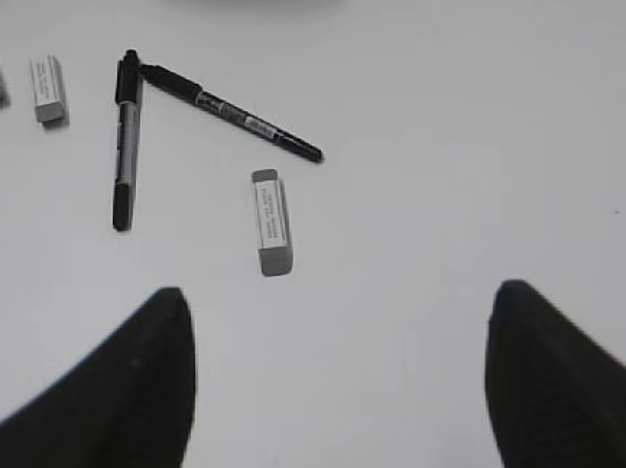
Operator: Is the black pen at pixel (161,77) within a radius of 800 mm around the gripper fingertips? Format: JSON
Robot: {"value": true}
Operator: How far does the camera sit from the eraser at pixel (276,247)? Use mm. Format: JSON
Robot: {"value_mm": 382}
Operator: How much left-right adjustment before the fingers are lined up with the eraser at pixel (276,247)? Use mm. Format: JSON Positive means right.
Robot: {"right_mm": -32}
